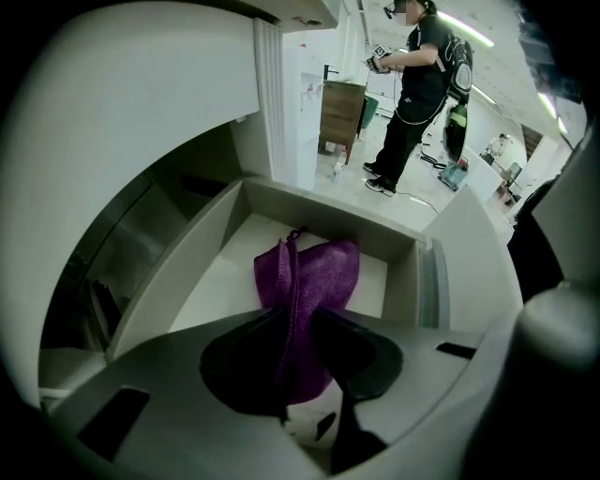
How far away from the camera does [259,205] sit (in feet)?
0.588

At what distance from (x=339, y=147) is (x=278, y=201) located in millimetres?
1431

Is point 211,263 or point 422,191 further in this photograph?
point 422,191

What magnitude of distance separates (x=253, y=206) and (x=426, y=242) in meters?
0.215

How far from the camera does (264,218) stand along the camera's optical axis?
190mm

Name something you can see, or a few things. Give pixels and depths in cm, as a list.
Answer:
- open drawer (329,210): 14.8 cm
- purple cloth (315,281): 11.6 cm

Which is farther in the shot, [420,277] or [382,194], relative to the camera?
[382,194]

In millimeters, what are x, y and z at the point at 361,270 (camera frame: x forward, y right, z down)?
(162, 73, 38)

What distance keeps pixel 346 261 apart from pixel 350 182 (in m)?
1.219

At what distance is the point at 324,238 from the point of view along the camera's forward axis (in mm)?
177

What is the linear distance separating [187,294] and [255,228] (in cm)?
11.5

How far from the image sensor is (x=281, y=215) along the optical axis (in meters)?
0.177

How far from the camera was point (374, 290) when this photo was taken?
0.491 ft

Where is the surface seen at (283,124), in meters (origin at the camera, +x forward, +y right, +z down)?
(0.141, -0.021, -0.138)

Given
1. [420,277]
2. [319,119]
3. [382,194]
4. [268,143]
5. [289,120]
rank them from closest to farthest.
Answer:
1. [420,277]
2. [268,143]
3. [289,120]
4. [319,119]
5. [382,194]

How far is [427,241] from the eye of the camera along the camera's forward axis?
12.7 cm

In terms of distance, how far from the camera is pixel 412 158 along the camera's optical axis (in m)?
1.678

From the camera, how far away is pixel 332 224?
6.25 inches
